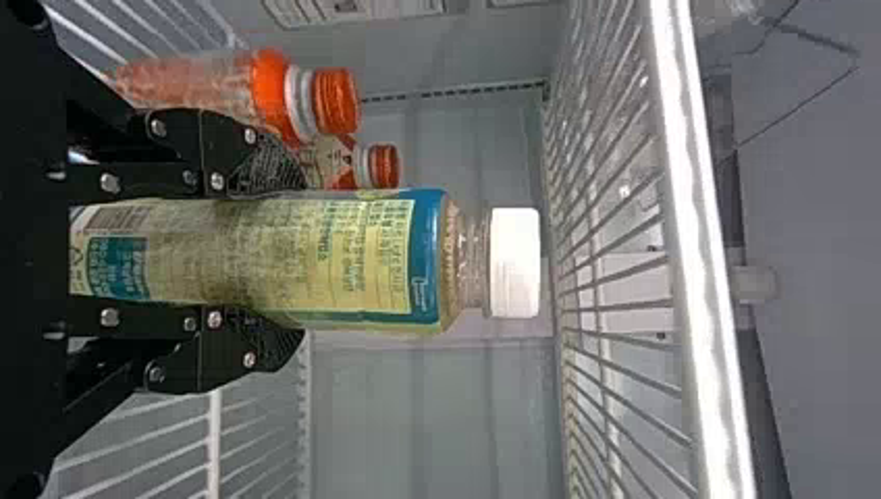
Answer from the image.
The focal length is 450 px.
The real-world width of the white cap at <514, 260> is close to 1.8 centimetres.
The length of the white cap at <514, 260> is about 3.8 centimetres.
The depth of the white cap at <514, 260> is 15.4 centimetres.
